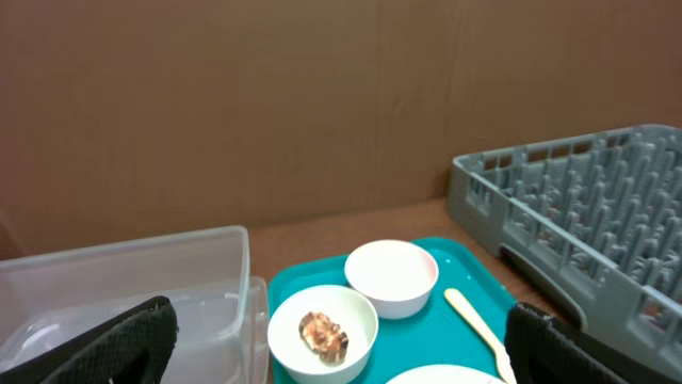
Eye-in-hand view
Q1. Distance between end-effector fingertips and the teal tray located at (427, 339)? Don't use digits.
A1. Thirty-five centimetres

